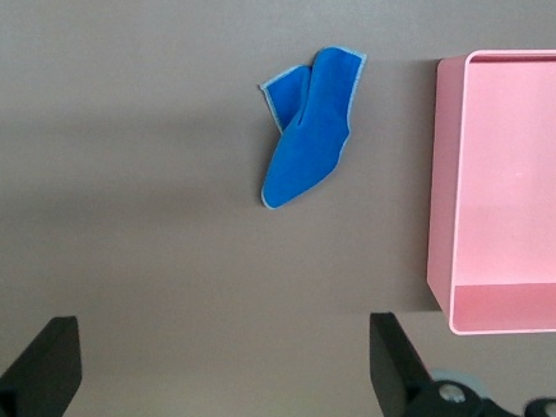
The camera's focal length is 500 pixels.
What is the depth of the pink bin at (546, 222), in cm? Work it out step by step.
Actual span: about 33.7 cm
Edges: (545, 51), (545, 330)
Span in pixels = 330 - 51 = 279 px
Depth = focal length * actual span / span in pixels = 500 * 33.7 / 279 = 60.4 cm
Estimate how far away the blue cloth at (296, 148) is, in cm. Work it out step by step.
Actual span: about 18.7 cm
Edges: (285, 202), (316, 55)
Span in pixels = sqrt((316 - 285)^2 + (202 - 55)^2) = 150 px
Depth = focal length * actual span / span in pixels = 500 * 18.7 / 150 = 62.3 cm
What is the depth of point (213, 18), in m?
0.594
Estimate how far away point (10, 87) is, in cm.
60.4
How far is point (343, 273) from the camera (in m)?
0.657
